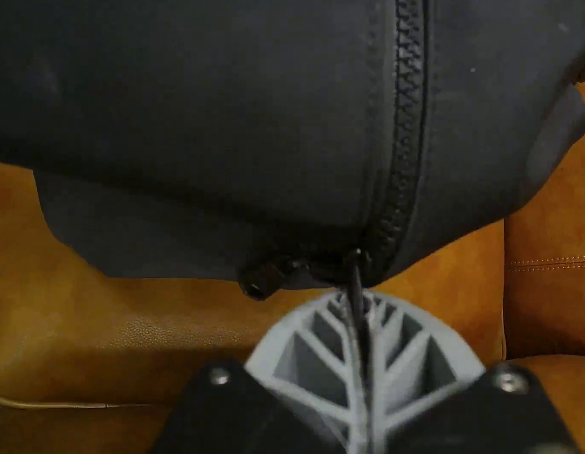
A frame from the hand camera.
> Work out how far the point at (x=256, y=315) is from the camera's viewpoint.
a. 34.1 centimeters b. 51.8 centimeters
a. 34.1 centimeters
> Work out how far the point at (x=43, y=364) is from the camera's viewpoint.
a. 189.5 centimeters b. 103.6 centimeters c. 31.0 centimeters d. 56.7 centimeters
c. 31.0 centimeters
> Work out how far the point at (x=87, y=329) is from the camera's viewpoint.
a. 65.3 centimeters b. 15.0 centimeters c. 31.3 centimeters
c. 31.3 centimeters
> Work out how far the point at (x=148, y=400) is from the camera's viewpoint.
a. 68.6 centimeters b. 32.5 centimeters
b. 32.5 centimeters
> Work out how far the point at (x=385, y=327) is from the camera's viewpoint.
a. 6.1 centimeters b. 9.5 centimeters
b. 9.5 centimeters
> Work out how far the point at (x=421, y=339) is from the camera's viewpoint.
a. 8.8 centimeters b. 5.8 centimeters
a. 8.8 centimeters
